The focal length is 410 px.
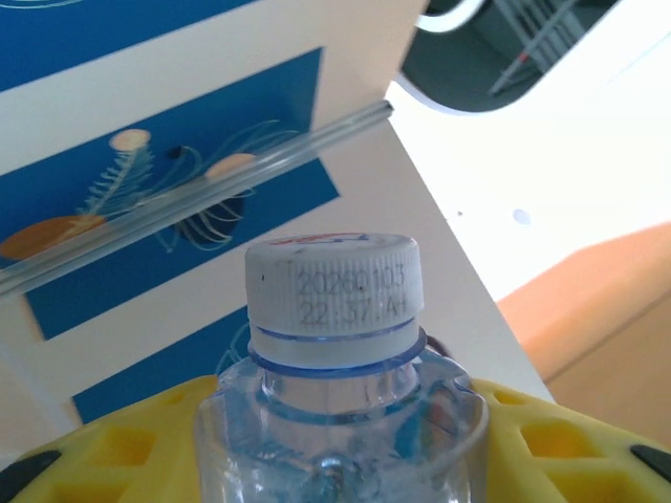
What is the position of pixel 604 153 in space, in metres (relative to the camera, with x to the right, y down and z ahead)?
(1.095, -0.398, 1.666)

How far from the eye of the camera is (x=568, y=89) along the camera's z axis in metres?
1.675

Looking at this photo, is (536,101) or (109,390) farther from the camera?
(536,101)

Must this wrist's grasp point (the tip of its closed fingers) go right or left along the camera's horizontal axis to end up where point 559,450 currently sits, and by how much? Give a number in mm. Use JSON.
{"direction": "right", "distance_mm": 34}

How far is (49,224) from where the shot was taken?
66.1 cm

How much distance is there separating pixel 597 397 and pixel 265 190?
0.978m

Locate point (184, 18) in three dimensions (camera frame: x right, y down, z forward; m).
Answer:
(-0.161, -0.246, 0.432)

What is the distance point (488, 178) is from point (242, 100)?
2.001m

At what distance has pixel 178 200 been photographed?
2.587ft

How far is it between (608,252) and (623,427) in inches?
32.87

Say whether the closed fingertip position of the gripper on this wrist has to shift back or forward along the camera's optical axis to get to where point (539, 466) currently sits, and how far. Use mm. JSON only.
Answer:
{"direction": "back", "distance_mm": 35}

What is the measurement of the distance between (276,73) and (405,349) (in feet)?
1.977

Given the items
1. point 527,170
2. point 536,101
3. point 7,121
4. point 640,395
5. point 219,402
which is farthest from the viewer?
point 527,170

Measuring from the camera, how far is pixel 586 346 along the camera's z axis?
109.2 cm

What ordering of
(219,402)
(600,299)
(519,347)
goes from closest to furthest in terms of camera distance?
(219,402), (519,347), (600,299)

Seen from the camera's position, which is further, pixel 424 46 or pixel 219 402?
pixel 424 46

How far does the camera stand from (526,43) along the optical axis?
2.021 m

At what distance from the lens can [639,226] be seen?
1674 mm

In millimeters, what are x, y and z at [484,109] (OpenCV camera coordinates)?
(860, -817, 2370)

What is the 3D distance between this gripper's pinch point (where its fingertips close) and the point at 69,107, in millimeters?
515

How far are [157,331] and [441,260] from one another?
1.919 feet

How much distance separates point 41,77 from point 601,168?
191.9 cm

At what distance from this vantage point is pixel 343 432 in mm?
76

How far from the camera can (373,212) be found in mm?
874

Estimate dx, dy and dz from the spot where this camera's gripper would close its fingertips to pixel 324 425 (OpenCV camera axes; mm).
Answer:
(-4, -2, -17)

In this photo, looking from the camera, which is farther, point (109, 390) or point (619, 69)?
point (619, 69)

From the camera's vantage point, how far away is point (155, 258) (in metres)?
0.790
